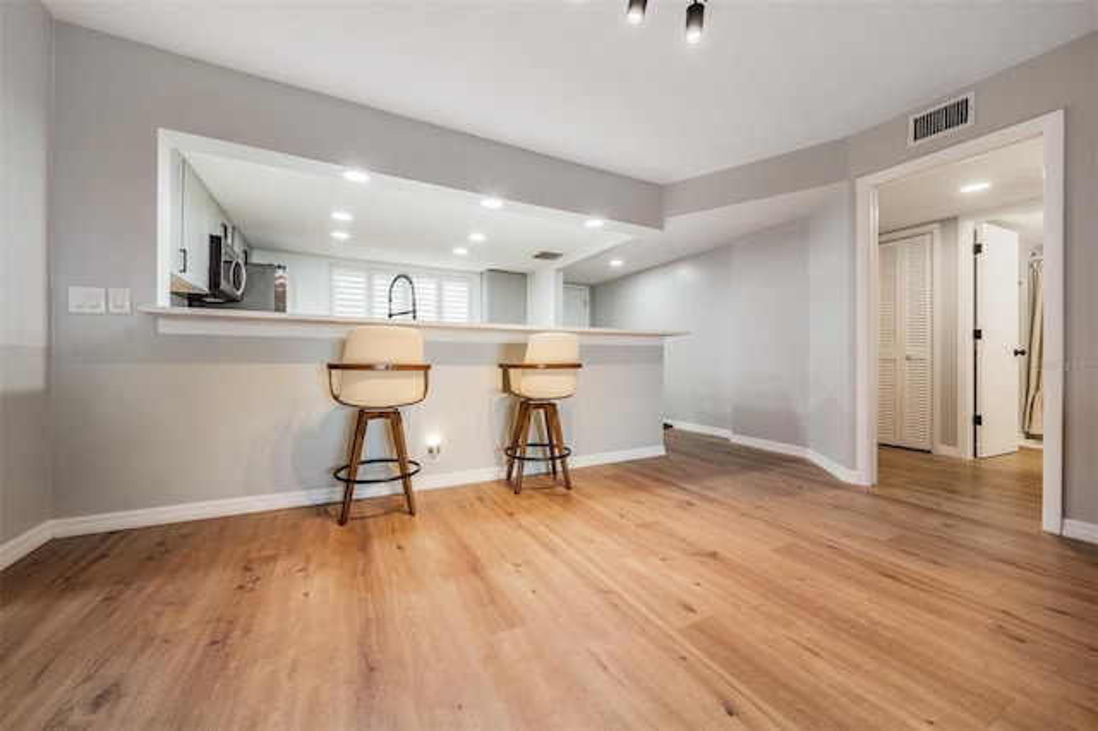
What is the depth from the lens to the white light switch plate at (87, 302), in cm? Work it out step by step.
Edge pixels: (68, 300), (106, 300)
Real size parallel to the image plane ≈ 18.1 cm
Apparent size = 106 − 68 = 38 px
Focal length ≈ 410 px
Distance from the camera = focal length × real size / apparent size = 410 × 18.1 / 38 = 195.3 cm
